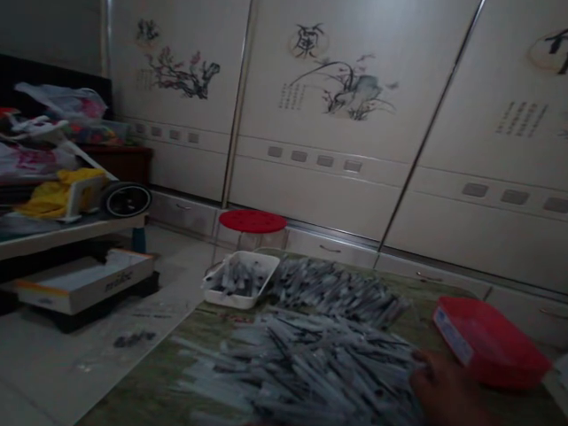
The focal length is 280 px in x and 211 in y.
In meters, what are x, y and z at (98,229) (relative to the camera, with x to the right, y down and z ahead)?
(-0.788, 0.087, 1.309)

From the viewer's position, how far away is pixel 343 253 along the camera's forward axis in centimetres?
147.1

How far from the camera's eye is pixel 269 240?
1739 millimetres

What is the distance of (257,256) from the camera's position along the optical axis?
31.65 inches

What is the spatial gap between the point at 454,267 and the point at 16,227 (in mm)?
1853

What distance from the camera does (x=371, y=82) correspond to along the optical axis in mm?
1194

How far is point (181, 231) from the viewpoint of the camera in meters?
1.986

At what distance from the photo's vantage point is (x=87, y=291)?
3.662 ft

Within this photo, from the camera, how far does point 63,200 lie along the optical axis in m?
1.192

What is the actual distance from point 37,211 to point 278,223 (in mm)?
961

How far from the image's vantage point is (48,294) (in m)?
1.100

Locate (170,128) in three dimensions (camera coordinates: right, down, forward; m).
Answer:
(-0.706, -0.709, 1.817)

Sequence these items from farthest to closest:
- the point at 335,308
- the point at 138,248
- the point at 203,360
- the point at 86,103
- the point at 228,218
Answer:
the point at 86,103 → the point at 138,248 → the point at 228,218 → the point at 335,308 → the point at 203,360

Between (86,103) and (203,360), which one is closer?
(203,360)

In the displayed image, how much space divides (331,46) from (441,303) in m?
1.401

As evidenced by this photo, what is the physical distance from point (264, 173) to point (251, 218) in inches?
14.72

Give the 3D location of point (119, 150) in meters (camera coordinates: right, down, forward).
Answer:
(-1.004, -0.518, 1.821)

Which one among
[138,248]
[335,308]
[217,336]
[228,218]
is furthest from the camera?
[138,248]

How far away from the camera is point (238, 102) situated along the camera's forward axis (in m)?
1.534

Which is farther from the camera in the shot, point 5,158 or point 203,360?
point 5,158

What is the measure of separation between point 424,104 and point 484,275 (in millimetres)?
1095

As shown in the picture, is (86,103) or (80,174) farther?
(86,103)

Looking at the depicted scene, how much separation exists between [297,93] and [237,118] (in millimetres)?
394
